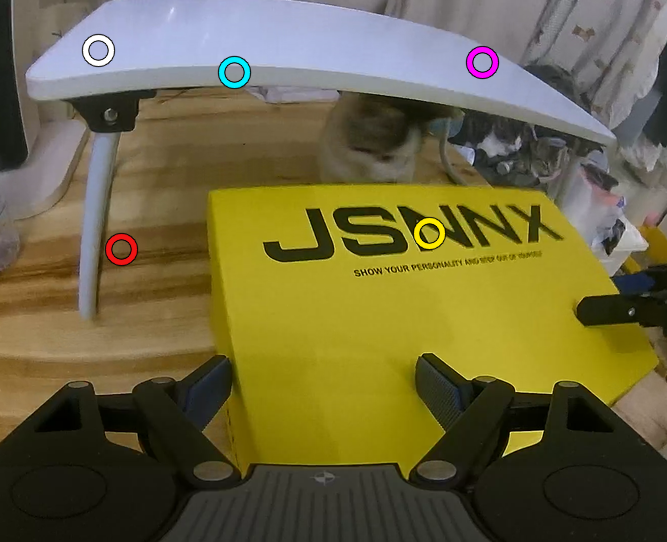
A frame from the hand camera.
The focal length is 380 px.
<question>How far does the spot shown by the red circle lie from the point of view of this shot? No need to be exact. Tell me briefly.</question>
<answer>Roughly 320 millimeters from the viewpoint.</answer>
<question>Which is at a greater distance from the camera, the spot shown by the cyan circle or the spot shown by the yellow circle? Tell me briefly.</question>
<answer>My answer is the spot shown by the yellow circle.</answer>
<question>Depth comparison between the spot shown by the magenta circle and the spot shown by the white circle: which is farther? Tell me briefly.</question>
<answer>Probably the spot shown by the magenta circle.</answer>
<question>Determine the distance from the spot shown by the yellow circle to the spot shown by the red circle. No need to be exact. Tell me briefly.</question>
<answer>Looks like 279 millimeters.</answer>
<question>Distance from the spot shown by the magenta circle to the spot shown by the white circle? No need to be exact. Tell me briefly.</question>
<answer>Around 317 millimeters, point to point.</answer>
